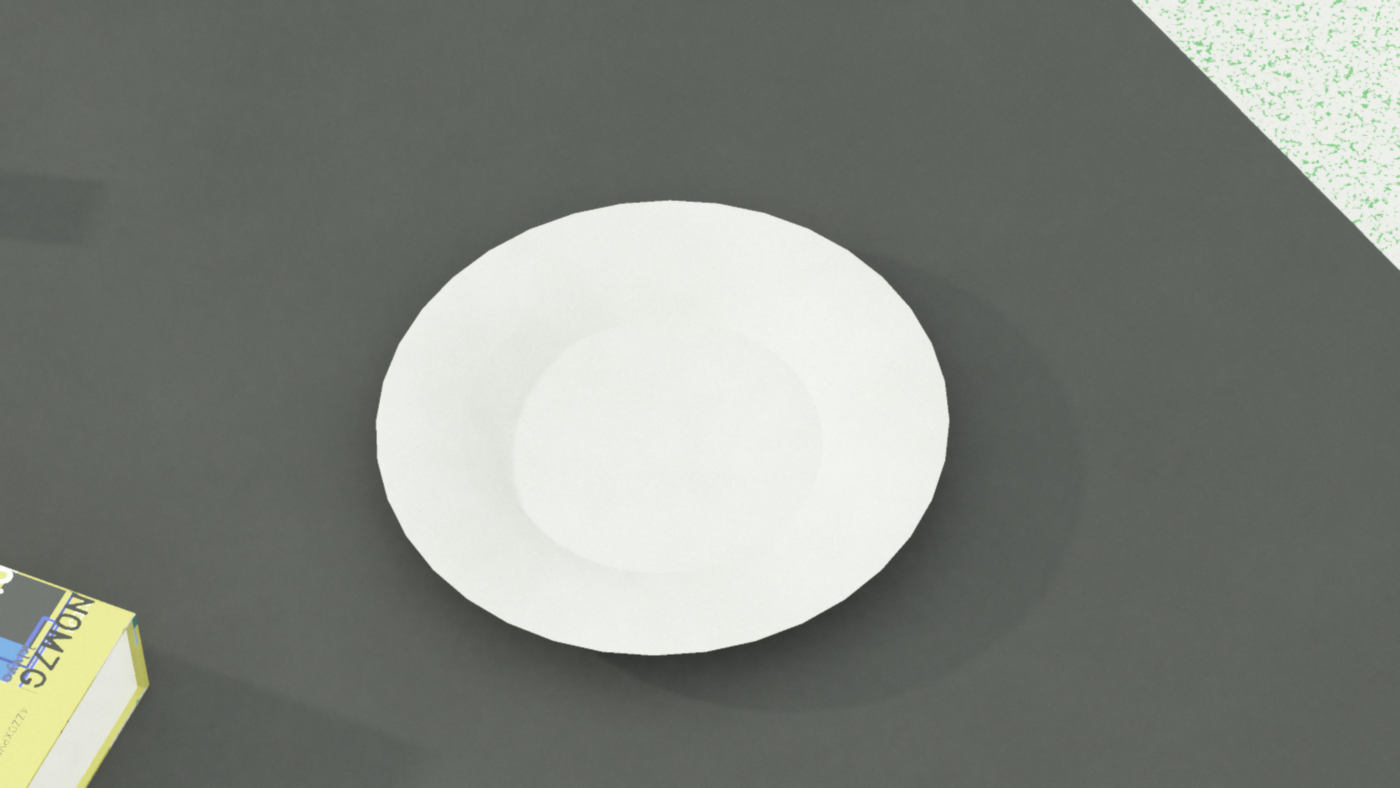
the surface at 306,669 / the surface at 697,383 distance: 0.4 feet
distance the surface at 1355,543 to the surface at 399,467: 0.8 feet
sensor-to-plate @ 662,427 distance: 4.8 feet
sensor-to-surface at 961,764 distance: 4.6 feet
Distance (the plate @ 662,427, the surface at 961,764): 0.4 feet
